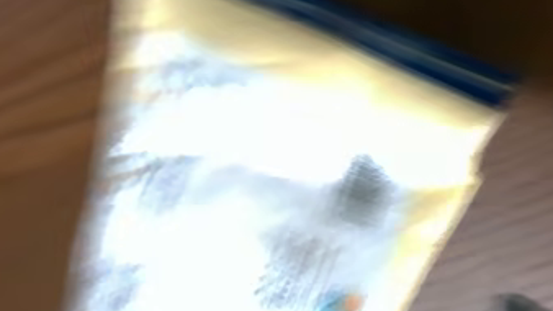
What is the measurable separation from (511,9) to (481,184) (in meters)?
0.057

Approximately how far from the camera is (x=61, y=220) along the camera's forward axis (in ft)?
0.823

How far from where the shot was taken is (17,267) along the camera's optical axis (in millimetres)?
266

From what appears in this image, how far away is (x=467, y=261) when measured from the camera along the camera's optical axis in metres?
0.180

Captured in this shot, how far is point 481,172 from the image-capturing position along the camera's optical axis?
175 millimetres

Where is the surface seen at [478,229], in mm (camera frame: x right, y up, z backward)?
(68, -25, -177)

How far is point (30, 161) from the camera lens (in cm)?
25.4

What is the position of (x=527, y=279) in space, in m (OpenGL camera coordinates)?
(0.083, -0.041, -0.173)

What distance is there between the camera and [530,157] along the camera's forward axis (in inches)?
6.63

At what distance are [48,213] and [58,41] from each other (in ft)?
0.265

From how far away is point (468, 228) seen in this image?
7.04 inches

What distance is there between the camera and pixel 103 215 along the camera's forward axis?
0.239 meters

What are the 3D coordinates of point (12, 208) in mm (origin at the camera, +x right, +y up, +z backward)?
(-130, -26, -263)

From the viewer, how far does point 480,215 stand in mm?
177

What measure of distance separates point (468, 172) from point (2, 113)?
215 millimetres
